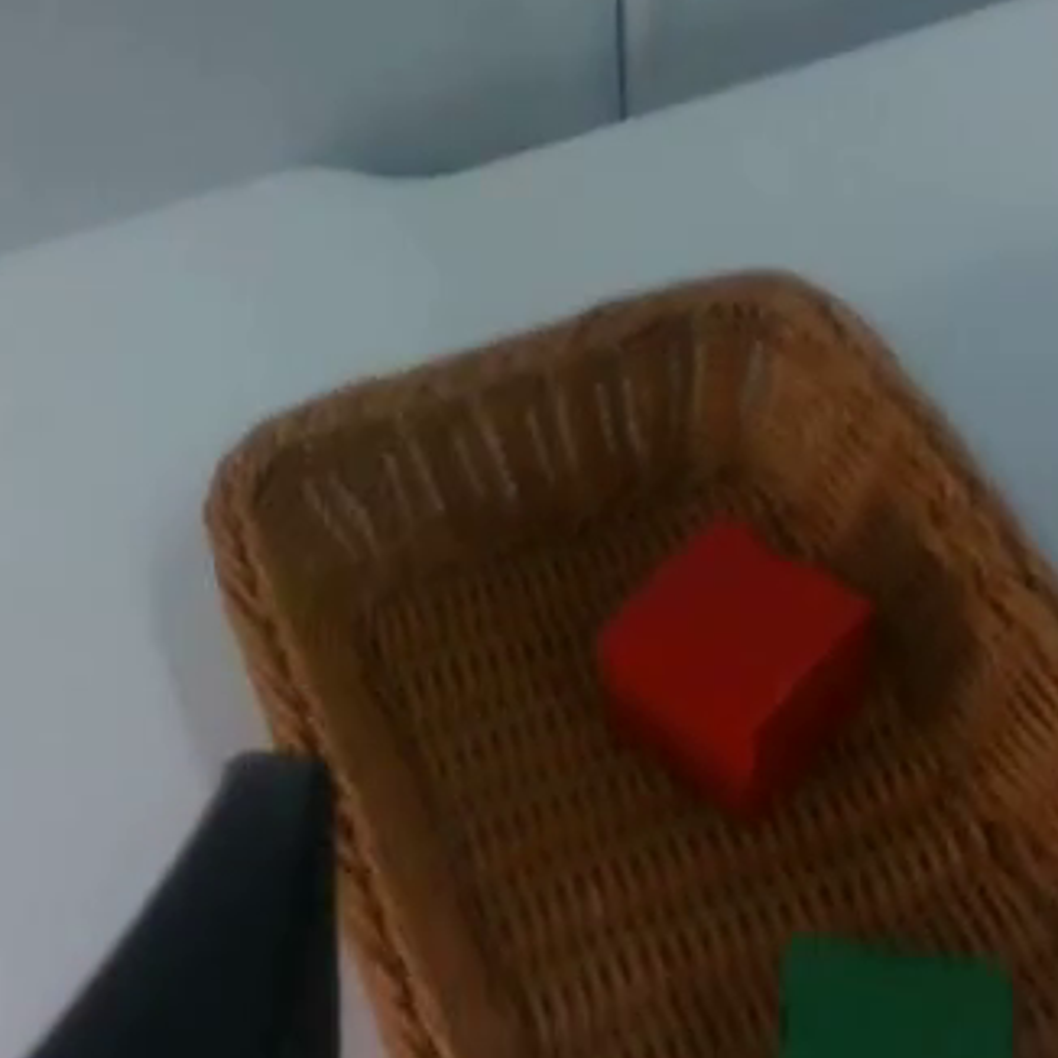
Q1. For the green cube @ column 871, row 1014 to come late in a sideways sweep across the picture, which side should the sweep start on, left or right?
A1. left

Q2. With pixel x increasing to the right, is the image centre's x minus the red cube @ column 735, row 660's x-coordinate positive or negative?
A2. negative

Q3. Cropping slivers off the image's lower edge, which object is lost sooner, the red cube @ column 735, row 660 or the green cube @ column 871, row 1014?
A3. the green cube

